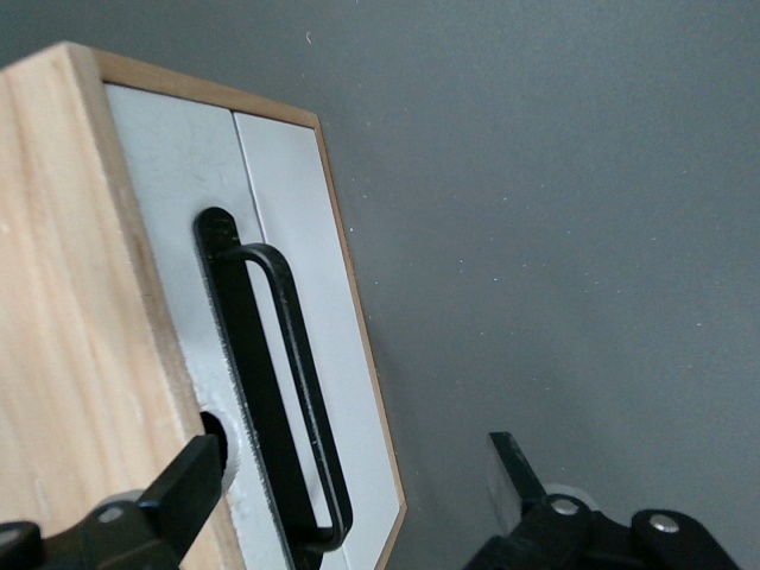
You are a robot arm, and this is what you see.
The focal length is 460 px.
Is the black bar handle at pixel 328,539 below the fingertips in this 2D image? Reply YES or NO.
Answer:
YES.
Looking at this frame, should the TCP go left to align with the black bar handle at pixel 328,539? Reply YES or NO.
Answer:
YES
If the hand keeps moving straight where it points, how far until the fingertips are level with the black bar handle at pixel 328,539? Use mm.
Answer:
78 millimeters from the fingertips.
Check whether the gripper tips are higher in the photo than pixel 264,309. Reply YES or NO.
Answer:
NO.
